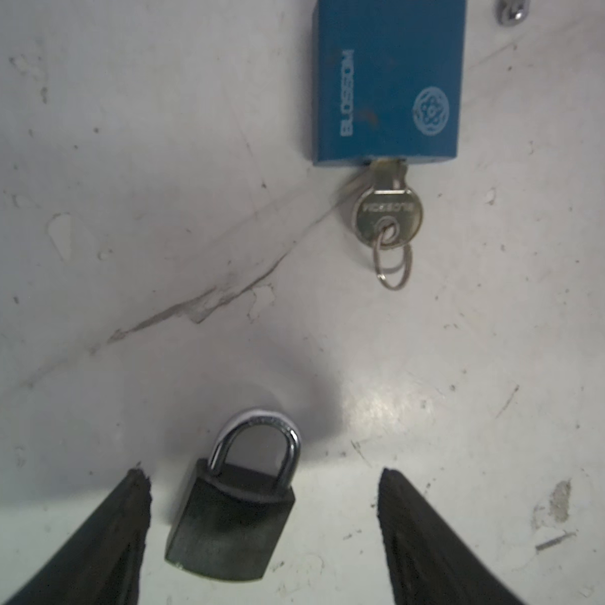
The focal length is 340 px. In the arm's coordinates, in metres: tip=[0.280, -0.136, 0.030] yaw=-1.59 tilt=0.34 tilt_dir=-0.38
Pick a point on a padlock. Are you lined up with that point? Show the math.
Padlock: pixel (232, 520)
Spot straight below the gripper: (260, 465)
Offset right in the image ≈ -0.009 m
Offset up in the image ≈ -0.011 m
Image right, in the arm's axes = (cos(yaw), sin(yaw)) = (cos(-1.59), sin(-1.59)) = (-0.019, -1.000)
Image up, in the arm's axes = (-sin(yaw), cos(yaw)) = (1.000, -0.019)
Move = offset right × image right + offset up × image up = -0.009 × (-0.019, -1.000) + (-0.011) × (1.000, -0.019) = (-0.011, 0.009) m
Goal = tip + move = (0.280, -0.136) + (-0.011, 0.009) = (0.269, -0.127) m
Distance to move = √((-0.011)² + 0.009²) = 0.014 m
Lined up (within 0.02 m)? 0.014 < 0.02, so yes
